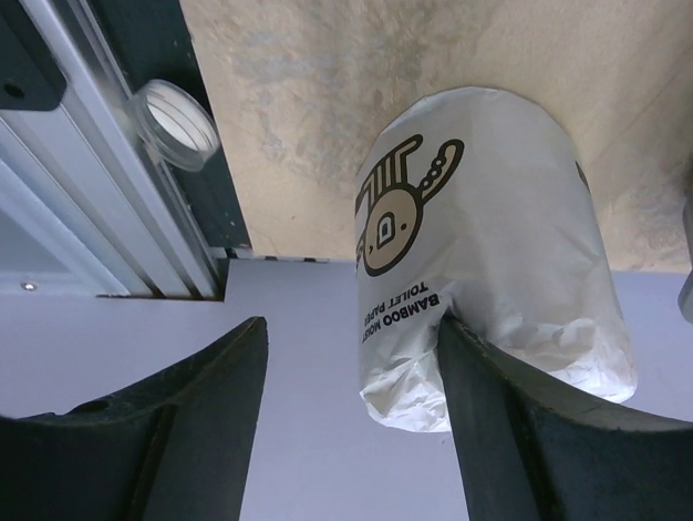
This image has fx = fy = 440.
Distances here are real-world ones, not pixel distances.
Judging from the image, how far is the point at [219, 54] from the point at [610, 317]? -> 16.0 cm
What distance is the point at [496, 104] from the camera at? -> 15.6 cm
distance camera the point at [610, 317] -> 13.4 cm
